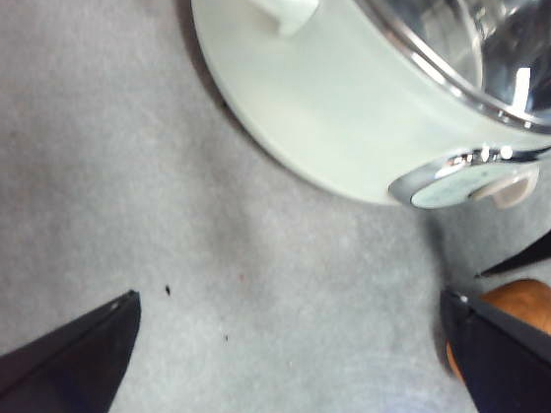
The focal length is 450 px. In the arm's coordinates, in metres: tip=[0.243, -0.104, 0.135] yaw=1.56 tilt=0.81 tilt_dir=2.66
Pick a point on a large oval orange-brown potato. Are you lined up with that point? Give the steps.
Large oval orange-brown potato: pixel (527, 300)
Where the gripper would land if it went straight down: (187, 337)
Gap right in the picture ≈ 0.235 m
Gap up in the picture ≈ 0.030 m
Picture right, in the arm's axes = (cos(yaw), sin(yaw)) = (cos(1.56), sin(1.56)) = (0.011, 1.000)
Picture up, in the arm's axes = (-sin(yaw), cos(yaw)) = (-1.000, 0.011)
Move = gap right * picture right + gap up * picture up = 0.235 * (0.011, 1.000) + 0.030 * (-1.000, 0.011) = (-0.027, 0.235) m
Target = tip + move = (0.243, -0.104) + (-0.027, 0.235) = (0.216, 0.131) m
Distance to move = sqrt((-0.027)^2 + 0.235^2) = 0.237 m
Lined up (within 0.02 m)? 0.237 >= 0.02, so no
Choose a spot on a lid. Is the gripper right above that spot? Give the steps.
Lid: pixel (511, 39)
Where the gripper would land if it went straight down: (187, 337)
Gap right in the picture ≈ 0.204 m
Gap up in the picture ≈ 0.211 m
Picture right, in the arm's axes = (cos(yaw), sin(yaw)) = (cos(1.56), sin(1.56)) = (0.011, 1.000)
Picture up, in the arm's axes = (-sin(yaw), cos(yaw)) = (-1.000, 0.011)
Move = gap right * picture right + gap up * picture up = 0.204 * (0.011, 1.000) + 0.211 * (-1.000, 0.011) = (-0.209, 0.206) m
Target = tip + move = (0.243, -0.104) + (-0.209, 0.206) = (0.034, 0.102) m
Distance to move = sqrt((-0.209)^2 + 0.206^2) = 0.293 m
Lined up (within 0.02 m)? 0.293 >= 0.02, so no
